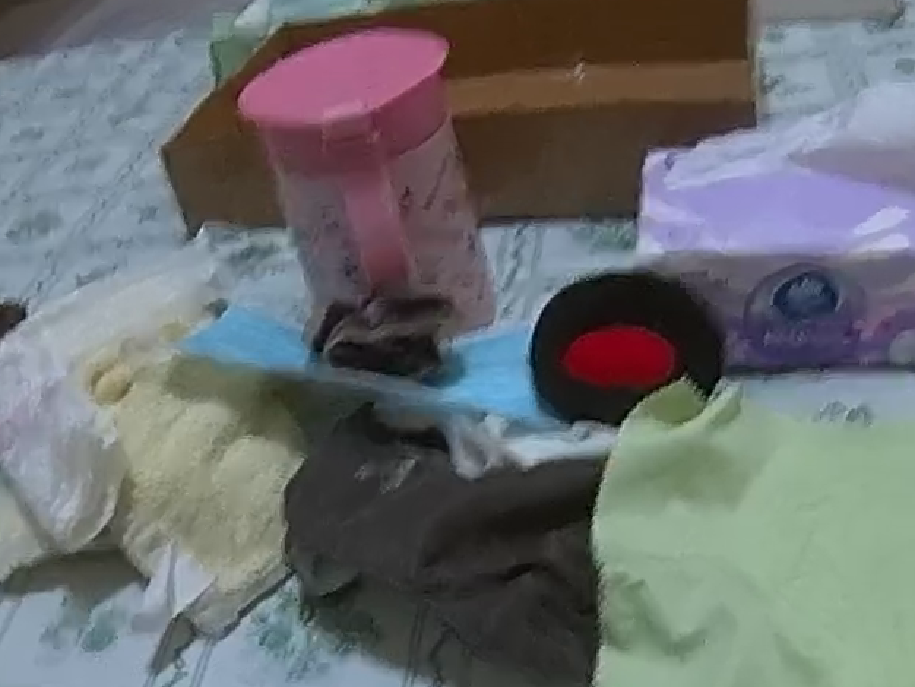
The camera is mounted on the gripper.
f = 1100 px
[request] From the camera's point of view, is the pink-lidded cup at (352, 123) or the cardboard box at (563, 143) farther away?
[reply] The cardboard box
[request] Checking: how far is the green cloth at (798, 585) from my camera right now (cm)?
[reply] 36.4 cm
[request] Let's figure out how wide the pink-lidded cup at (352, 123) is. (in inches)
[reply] 3.2 in
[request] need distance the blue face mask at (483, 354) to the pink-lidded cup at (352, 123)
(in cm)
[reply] 11.5 cm
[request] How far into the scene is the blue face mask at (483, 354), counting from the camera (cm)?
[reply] 47.2 cm
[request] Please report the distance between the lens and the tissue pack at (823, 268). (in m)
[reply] 0.412 m
